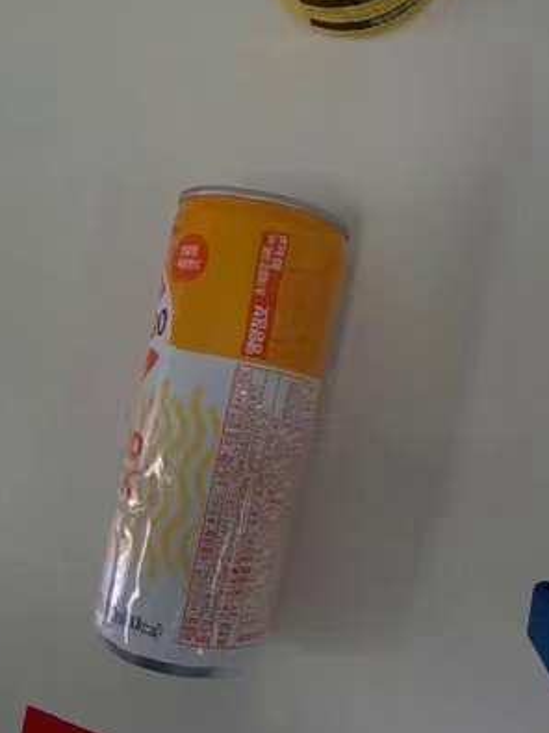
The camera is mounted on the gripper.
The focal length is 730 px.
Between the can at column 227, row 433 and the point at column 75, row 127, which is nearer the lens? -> The can at column 227, row 433
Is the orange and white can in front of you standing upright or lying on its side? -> lying on its side
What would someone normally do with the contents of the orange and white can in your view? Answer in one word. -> drink
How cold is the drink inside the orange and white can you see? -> I can't tell how cold the drink is from a photo.
